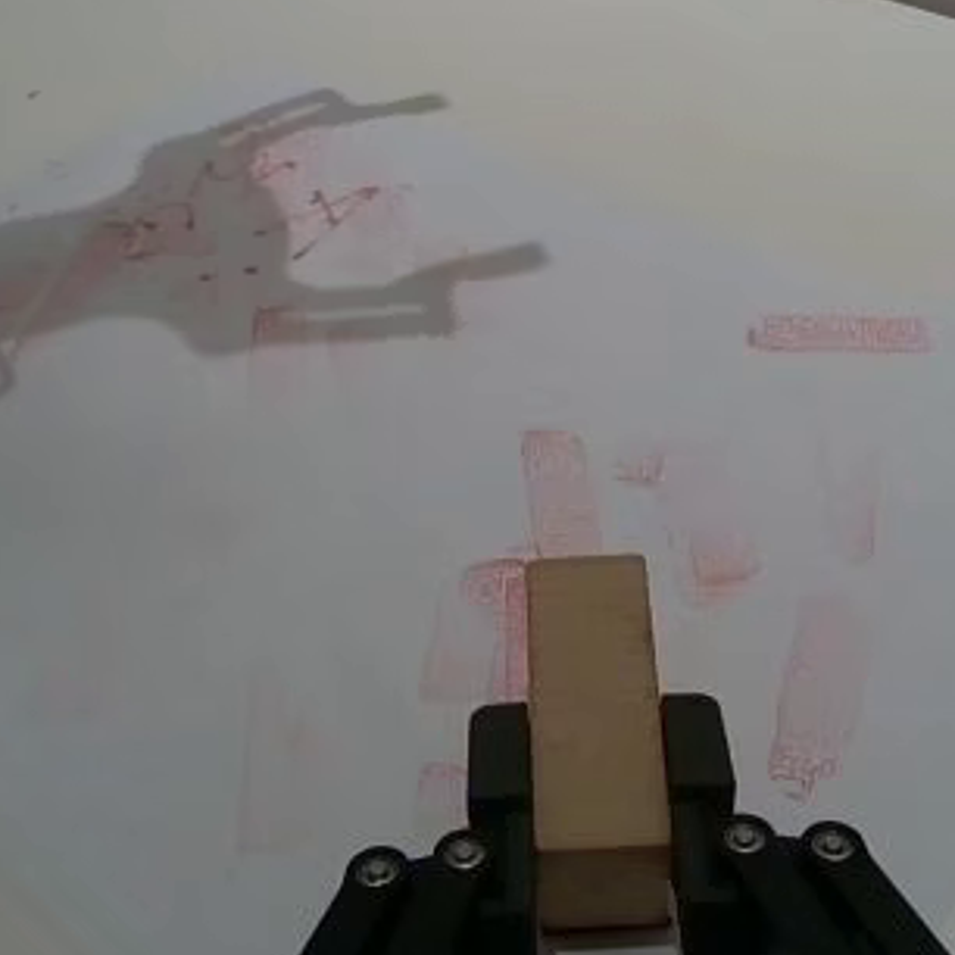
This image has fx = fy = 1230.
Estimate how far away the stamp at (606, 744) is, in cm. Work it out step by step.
Actual size: about 1.8 cm
Edges: (527, 749), (664, 741)
Size in the image = sqrt((664 - 527)^2 + (749 - 741)^2) = 137 px
Depth = focal length * actual size / size in the image = 1230 * 1.8 / 137 = 16.2 cm
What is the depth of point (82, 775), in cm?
20.4
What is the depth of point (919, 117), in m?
0.313
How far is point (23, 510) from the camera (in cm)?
24.3
